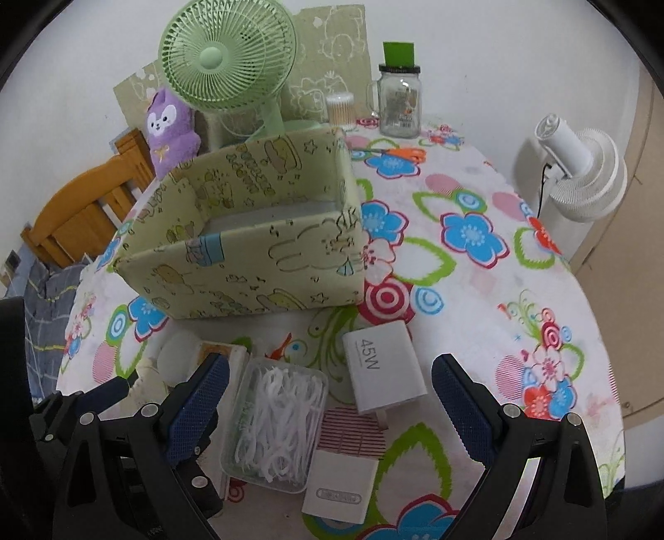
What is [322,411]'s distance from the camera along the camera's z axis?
0.497 ft

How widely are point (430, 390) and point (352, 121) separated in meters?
0.485

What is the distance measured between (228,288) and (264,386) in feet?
0.251

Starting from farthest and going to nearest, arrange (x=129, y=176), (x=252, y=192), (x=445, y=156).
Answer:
1. (x=129, y=176)
2. (x=445, y=156)
3. (x=252, y=192)

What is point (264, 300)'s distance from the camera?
196 millimetres

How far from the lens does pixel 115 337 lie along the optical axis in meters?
0.229

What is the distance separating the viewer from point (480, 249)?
0.764ft

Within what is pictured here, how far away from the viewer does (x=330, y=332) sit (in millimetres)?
205

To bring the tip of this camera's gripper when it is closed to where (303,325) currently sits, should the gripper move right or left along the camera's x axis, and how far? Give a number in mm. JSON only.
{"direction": "left", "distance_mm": 23}

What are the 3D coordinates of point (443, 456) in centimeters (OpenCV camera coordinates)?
(7.9, 11.9, 13.6)

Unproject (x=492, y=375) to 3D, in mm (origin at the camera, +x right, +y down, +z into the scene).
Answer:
(127, 71, 162)

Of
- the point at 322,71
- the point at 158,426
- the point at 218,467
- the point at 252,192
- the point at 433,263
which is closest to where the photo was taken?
the point at 158,426

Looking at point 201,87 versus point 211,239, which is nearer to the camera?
point 211,239

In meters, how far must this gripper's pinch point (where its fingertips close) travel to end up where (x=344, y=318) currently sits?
0.082

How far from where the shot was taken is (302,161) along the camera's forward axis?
0.249 meters

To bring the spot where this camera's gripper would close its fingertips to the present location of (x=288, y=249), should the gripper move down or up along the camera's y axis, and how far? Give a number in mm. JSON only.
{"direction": "up", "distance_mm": 57}

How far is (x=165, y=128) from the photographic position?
0.370 m

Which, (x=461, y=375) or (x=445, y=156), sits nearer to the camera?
(x=461, y=375)

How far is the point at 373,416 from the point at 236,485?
0.118m

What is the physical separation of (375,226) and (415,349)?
142 millimetres

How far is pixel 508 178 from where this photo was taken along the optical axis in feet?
1.976

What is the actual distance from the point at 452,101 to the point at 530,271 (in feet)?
1.599

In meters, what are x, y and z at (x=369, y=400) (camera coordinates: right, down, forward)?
(0.024, 0.072, 0.146)

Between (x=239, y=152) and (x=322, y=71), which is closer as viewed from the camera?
(x=239, y=152)

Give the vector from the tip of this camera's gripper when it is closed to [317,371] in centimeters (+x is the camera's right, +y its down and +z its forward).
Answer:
(-1.1, 2.9, 5.7)

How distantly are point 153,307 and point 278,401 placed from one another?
20.1 centimetres

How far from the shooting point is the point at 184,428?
67mm
